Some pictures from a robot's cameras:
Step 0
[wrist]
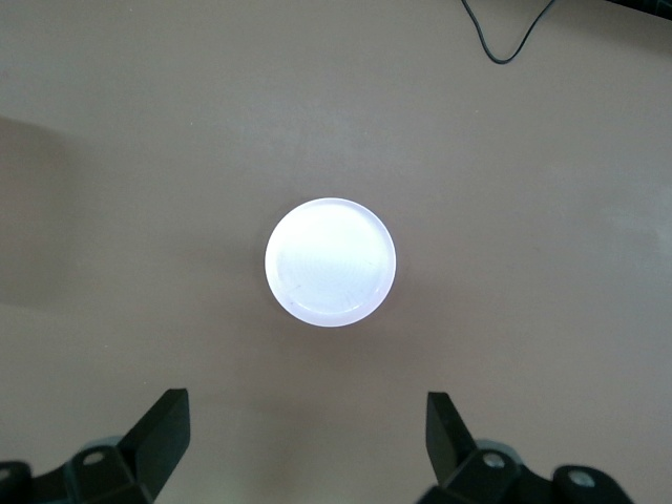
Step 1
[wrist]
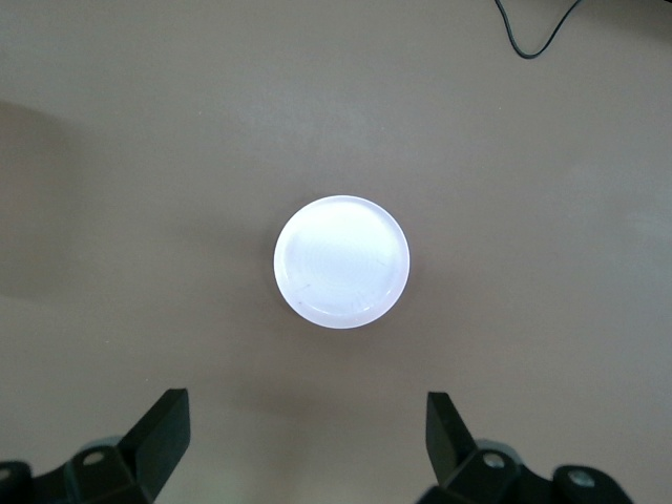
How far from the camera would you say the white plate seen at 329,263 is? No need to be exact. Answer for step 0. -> Looks like 59 cm.
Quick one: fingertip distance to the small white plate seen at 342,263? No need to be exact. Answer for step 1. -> I'd put it at 41 cm.
